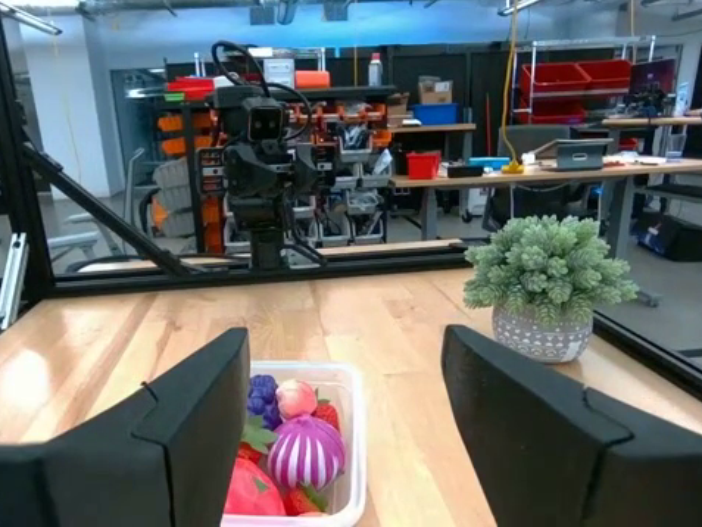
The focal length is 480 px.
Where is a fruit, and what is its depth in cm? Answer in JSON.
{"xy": [295, 393], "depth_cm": 35.2}
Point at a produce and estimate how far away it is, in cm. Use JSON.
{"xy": [308, 451], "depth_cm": 31.0}
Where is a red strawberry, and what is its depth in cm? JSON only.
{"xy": [324, 414], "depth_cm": 35.8}
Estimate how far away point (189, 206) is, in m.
2.829
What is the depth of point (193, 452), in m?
0.068
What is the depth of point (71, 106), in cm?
476.0
